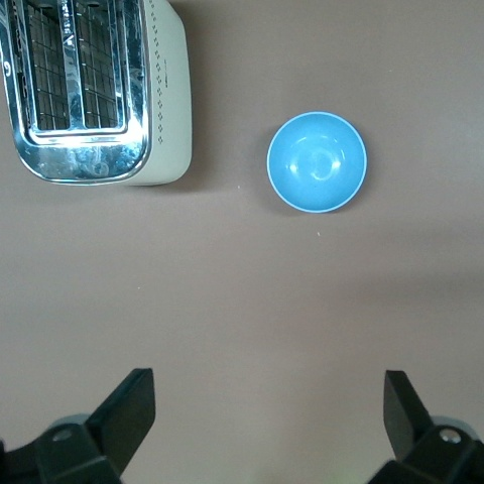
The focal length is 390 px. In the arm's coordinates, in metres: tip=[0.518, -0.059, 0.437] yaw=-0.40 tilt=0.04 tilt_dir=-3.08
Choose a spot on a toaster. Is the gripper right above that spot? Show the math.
Toaster: at (96, 71)
Spot straight below the gripper: (298, 256)
Offset right in the picture ≈ -0.224 m
Offset up in the picture ≈ 0.234 m
Picture right, in the arm's axes = (cos(yaw), sin(yaw)) = (cos(-0.40), sin(-0.40)) = (0.921, -0.389)
Picture up, in the arm's axes = (-sin(yaw), cos(yaw)) = (0.389, 0.921)
Move = offset right · picture right + offset up · picture up = -0.224 · (0.921, -0.389) + 0.234 · (0.389, 0.921) = (-0.115, 0.303) m
New position = tip + move = (0.518, -0.059) + (-0.115, 0.303) = (0.403, 0.244) m
Length of the move = √((-0.115)² + 0.303²) = 0.324 m
Lined up (within 0.02 m)? 0.324 ≥ 0.02, so no
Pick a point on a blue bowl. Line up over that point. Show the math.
Blue bowl: at (316, 153)
Spot straight below the gripper: (298, 256)
Offset right in the picture ≈ 0.028 m
Offset up in the picture ≈ 0.151 m
Picture right, in the arm's axes = (cos(yaw), sin(yaw)) = (cos(-0.40), sin(-0.40)) = (0.921, -0.389)
Picture up, in the arm's axes = (-sin(yaw), cos(yaw)) = (0.389, 0.921)
Move = offset right · picture right + offset up · picture up = 0.028 · (0.921, -0.389) + 0.151 · (0.389, 0.921) = (0.085, 0.128) m
New position = tip + move = (0.518, -0.059) + (0.085, 0.128) = (0.603, 0.069) m
Length of the move = √(0.085² + 0.128²) = 0.154 m
Already lined up (within 0.02 m)? 0.154 ≥ 0.02, so no
